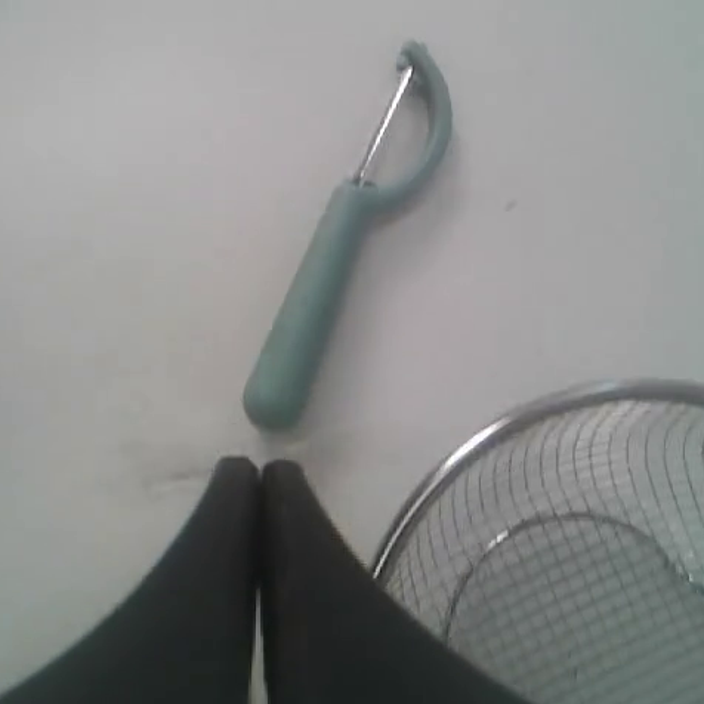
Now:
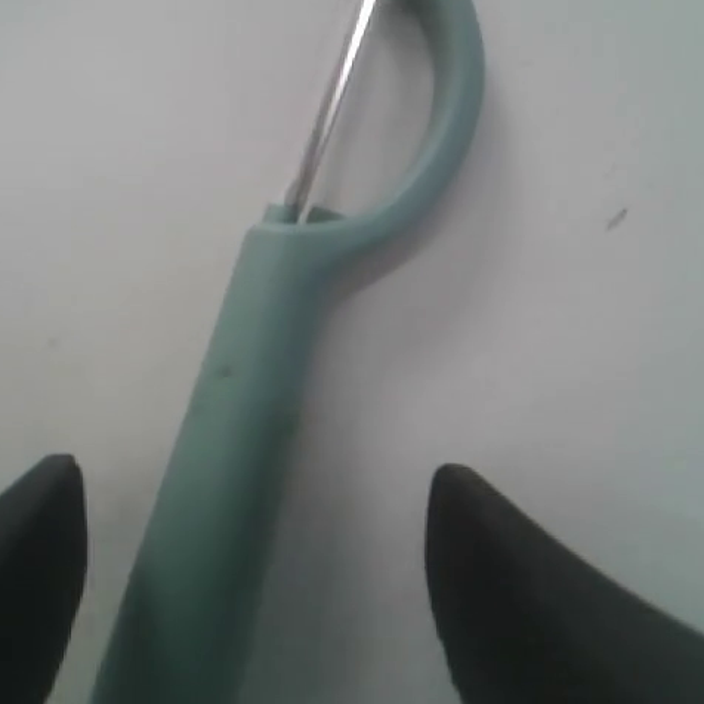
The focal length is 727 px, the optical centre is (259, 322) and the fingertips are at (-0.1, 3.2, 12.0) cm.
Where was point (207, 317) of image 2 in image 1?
[306, 225]
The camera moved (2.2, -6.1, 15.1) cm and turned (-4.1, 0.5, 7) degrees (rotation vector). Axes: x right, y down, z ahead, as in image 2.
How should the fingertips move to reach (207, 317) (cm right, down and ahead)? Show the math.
Same point in image 1: (306, 225)
Lens distortion: small
Corrected for the turn = (306, 225) rotated by (4.1, -0.5, -7) degrees = (285, 167)
Parallax in y = 167 - 317 = -150 px
Pixels from centre = 167 - 322 = -155 px
Depth = (focal length * move down - pixels from centre * move ahead) / parallax = (727 * (-6.1) - (-155) * 15.1) / (-150) = (-4434.7 - (-2340.5)) / (-150) = -2094.2 / (-150) = 14.0 cm
Right of the camera = (x - centre x) * depth / focal length = (207 - 259) * 14.0 / 727 = -1.0 cm
Down from the camera = (y - centre y) * depth / focal length = (317 - 322) * 14.0 / 727 = -0.1 cm
From the fingertips = (right, down, depth) - fingertips = (-1.0, -0.1, 14.0) - (-0.1, 3.2, 12.0) = (-0.9, -3.3, 2.0) cm
If I closed now, would that point be between the fingertips? no
